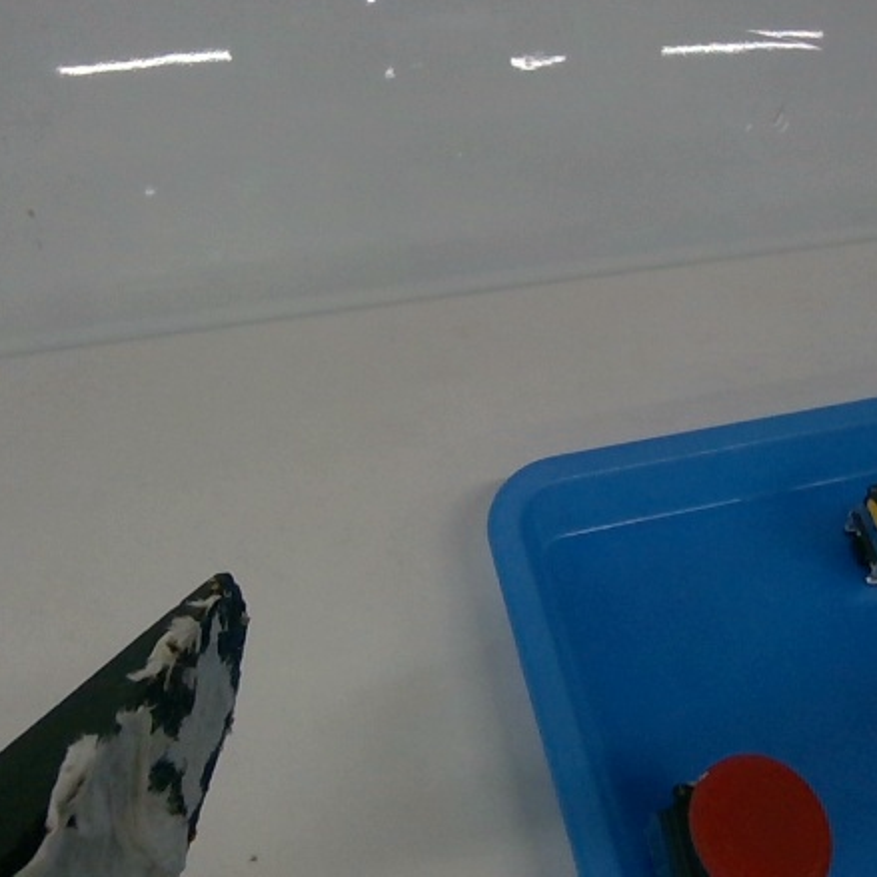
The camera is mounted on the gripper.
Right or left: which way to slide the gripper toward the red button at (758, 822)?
Right!

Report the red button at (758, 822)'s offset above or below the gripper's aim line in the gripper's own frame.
Move 0.134 m down.

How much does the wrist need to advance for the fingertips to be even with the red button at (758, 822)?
That'd be 0.055 m.

